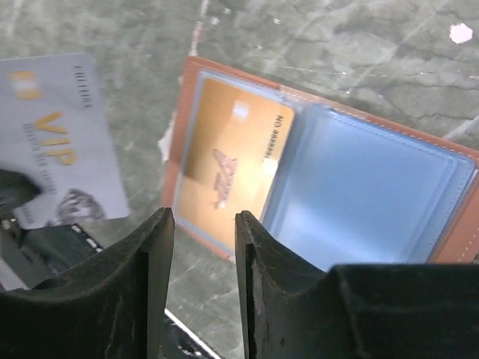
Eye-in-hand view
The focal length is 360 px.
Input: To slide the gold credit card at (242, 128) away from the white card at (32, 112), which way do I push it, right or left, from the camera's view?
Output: Right
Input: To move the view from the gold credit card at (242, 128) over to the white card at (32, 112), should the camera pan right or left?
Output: Left
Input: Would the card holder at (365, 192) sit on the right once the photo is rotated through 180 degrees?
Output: No
